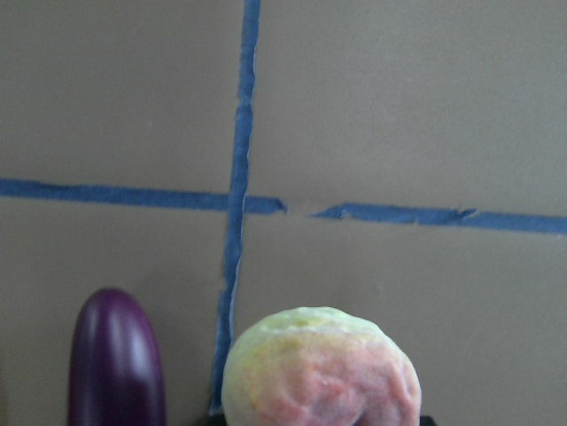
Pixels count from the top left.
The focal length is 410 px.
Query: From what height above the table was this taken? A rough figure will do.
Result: 23 cm
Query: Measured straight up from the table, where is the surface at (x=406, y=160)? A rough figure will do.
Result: 0 cm
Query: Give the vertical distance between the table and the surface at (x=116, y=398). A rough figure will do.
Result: 4 cm
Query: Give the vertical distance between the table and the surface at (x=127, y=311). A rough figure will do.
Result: 3 cm
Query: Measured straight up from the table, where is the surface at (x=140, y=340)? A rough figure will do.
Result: 3 cm
